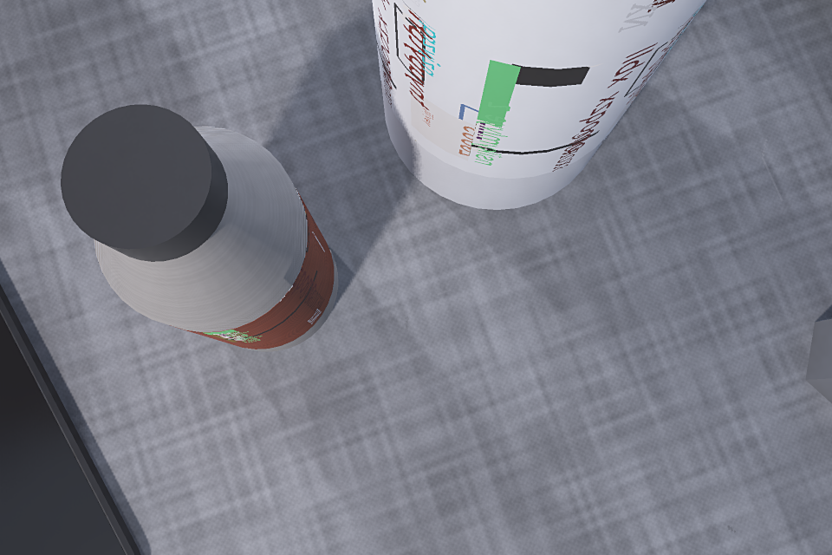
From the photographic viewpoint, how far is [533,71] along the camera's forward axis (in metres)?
0.161

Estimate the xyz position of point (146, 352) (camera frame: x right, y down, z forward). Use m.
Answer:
(-0.101, 0.028, 0.269)

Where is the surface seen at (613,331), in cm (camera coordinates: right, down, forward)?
(7.4, 2.0, 27.0)

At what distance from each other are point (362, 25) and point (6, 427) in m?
0.203

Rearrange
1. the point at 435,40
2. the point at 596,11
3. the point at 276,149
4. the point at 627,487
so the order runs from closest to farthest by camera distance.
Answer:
the point at 596,11 → the point at 435,40 → the point at 627,487 → the point at 276,149

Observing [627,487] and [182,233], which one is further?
[627,487]

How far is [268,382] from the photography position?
267mm

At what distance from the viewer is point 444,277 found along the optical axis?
0.273 meters

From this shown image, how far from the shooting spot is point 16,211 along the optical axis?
0.911 feet

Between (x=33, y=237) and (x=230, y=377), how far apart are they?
95mm

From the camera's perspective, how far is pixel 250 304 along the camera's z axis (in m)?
0.178

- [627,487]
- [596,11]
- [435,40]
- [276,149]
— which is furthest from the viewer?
[276,149]

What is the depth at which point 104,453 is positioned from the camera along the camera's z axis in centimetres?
26.2

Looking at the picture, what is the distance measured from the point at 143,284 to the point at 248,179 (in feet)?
0.112

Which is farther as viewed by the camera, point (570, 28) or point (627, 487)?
point (627, 487)

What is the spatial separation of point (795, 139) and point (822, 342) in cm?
8.1

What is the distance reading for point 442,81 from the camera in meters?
0.183

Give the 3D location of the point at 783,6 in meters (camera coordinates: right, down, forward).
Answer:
(0.150, -0.111, 0.292)

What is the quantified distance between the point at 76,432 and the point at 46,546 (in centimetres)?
3.9

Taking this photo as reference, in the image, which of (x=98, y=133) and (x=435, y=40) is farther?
(x=435, y=40)

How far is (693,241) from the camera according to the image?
27.6 cm

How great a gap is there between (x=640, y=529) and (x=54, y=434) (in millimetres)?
212

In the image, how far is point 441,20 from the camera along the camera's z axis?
0.509ft
